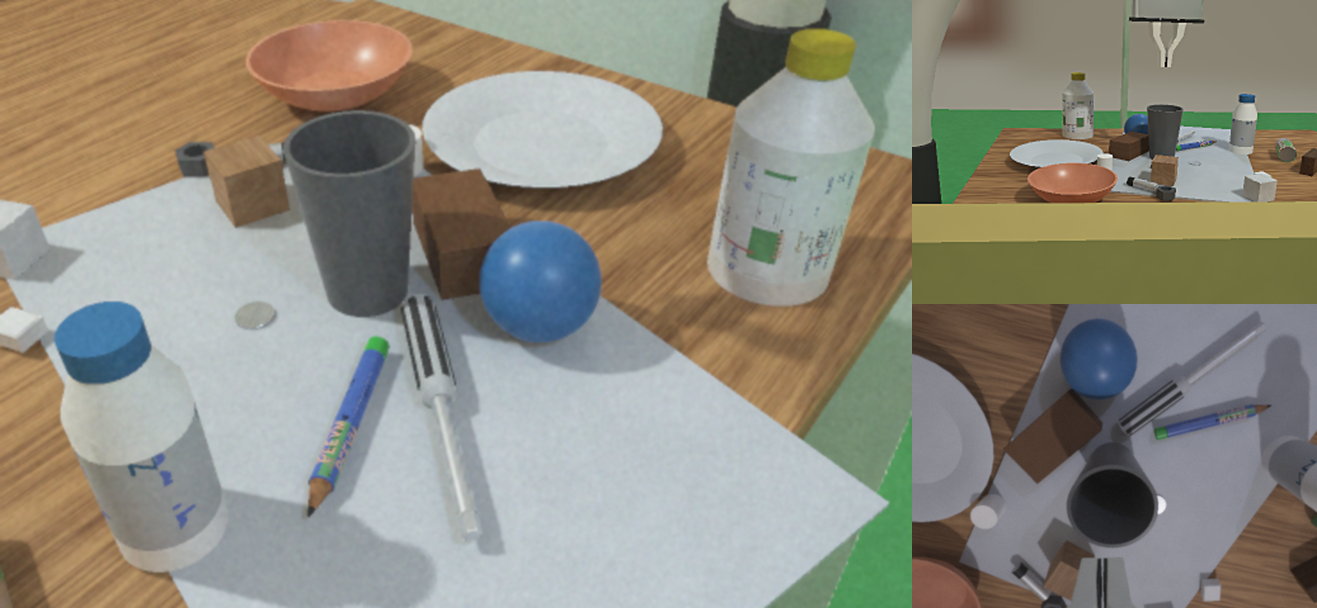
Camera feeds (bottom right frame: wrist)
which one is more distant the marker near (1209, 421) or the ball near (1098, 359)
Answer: The marker.
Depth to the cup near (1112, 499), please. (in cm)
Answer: Approximately 28.6 centimeters.
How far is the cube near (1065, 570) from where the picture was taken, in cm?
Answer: Approximately 30.4 centimeters.
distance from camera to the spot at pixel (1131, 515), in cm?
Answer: Approximately 25.4 centimeters.
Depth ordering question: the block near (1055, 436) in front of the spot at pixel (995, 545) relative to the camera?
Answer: Yes.
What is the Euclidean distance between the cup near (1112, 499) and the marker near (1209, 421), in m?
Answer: Approximately 0.116 meters.
